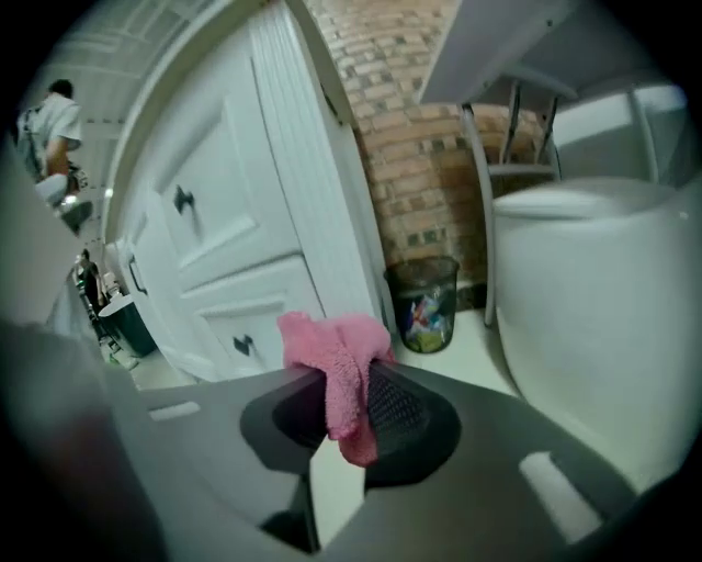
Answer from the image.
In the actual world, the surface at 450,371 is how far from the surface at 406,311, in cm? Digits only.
25.9
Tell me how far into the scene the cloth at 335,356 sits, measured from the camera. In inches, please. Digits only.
3.6
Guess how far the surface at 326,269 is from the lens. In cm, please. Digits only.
15.2
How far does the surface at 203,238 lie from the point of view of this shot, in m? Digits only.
0.175
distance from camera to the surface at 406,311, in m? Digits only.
0.579
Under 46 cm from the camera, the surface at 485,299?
No.
